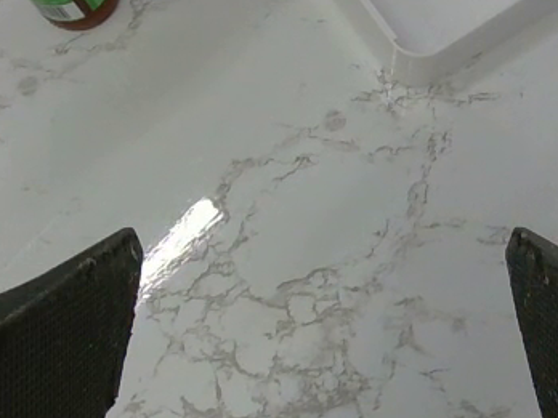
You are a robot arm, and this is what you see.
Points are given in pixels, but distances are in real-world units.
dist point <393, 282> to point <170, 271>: 12.4cm
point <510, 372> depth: 32.3cm
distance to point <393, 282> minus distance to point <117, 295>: 20.2cm
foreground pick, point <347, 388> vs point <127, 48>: point <347, 388>
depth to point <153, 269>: 36.2cm
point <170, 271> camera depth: 36.0cm
